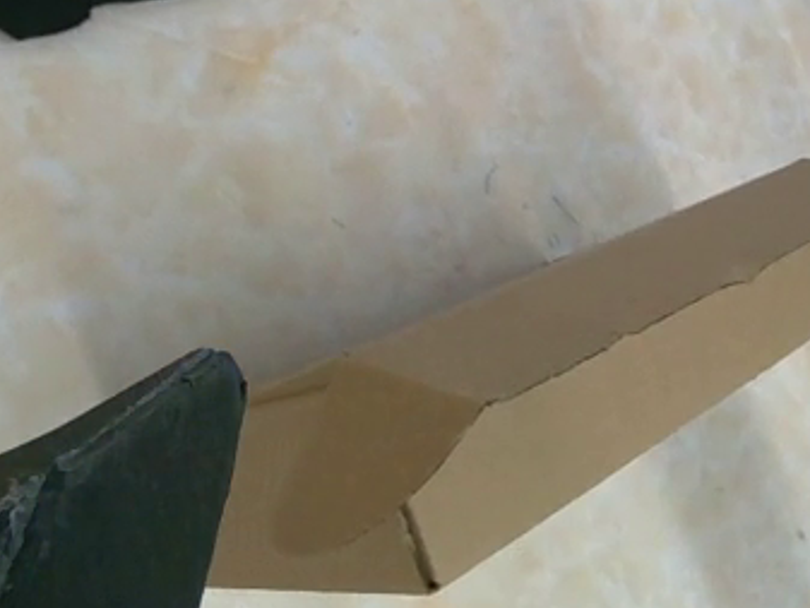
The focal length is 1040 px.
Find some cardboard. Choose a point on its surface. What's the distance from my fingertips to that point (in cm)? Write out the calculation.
Where the fingertips would meet: at (536, 378), depth: about 14.9 cm
Cardboard: at (424, 445), depth: about 24.7 cm
Forward = object depth - fingertip depth = 24.7 - 14.9 = 9.8 cm
Right of the fingertips: about -2.7 cm
Down from the fingertips: about 2.9 cm
Straight-line distance = sqrt(forward^2 + right^2 + down^2) = sqrt(9.8^2 + (-2.7)^2 + 2.9^2) = 10.6 cm
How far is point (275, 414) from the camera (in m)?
0.30
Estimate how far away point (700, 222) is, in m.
0.38
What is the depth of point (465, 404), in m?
0.25
